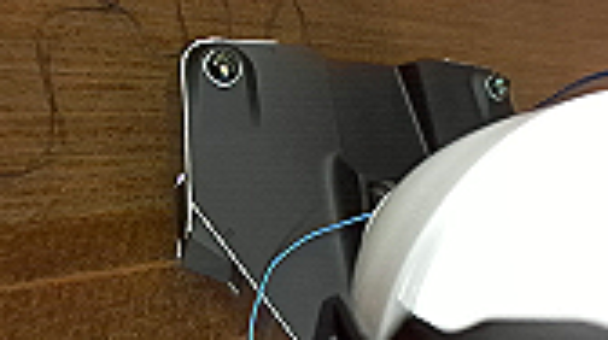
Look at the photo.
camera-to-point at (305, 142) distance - 0.47 m
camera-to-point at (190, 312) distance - 0.66 m
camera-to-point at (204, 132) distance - 0.43 m
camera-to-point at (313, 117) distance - 0.49 m
